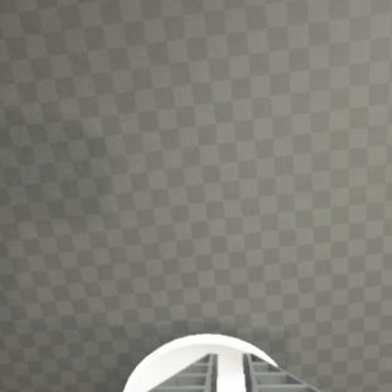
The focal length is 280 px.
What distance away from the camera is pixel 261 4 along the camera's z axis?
0.141m

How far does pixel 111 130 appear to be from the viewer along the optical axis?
0.149 meters

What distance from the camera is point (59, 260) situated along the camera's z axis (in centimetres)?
15.3

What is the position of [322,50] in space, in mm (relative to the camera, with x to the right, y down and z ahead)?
(57, -60, 138)

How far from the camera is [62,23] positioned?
0.493 ft

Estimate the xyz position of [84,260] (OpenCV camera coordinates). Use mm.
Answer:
(-58, 37, 152)

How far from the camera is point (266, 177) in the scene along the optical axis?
14.1 centimetres

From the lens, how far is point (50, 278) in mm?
154

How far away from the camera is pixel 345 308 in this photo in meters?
0.137

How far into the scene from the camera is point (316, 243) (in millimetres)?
139

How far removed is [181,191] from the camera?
0.146 m

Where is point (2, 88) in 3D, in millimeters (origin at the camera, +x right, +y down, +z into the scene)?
(-87, -44, 154)
